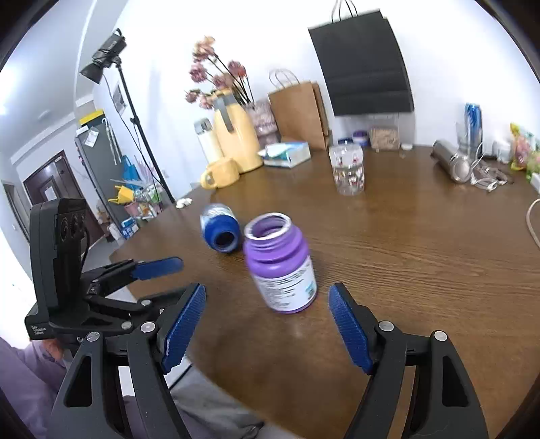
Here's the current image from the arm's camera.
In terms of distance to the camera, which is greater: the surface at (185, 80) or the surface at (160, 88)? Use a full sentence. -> As for the surface at (185, 80) and the surface at (160, 88), the farther away is the surface at (160, 88).
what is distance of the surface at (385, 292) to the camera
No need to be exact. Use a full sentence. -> The camera depth at the surface at (385, 292) is 20 centimeters.
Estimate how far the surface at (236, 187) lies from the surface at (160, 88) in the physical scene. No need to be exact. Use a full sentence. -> In the real scene, the surface at (160, 88) and the surface at (236, 187) are separated by 120 centimeters, point to point.
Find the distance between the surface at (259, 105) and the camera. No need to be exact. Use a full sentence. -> The camera depth at the surface at (259, 105) is 71 centimeters.
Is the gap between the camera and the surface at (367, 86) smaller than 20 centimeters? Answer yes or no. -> no
